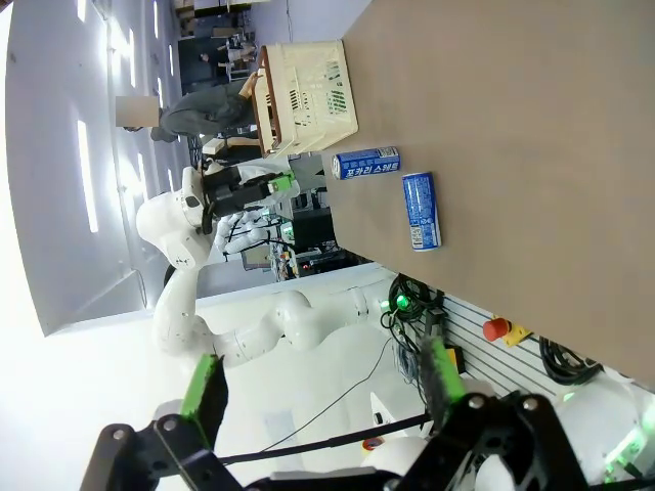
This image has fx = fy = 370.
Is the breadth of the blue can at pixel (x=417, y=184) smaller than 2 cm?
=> No
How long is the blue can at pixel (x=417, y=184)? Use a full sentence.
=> Lengthwise, the blue can at pixel (x=417, y=184) comes in at around 13.3 cm.
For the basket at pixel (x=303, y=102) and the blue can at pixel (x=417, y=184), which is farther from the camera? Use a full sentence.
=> Of the two, the basket at pixel (x=303, y=102) and the blue can at pixel (x=417, y=184), the farther is the basket.
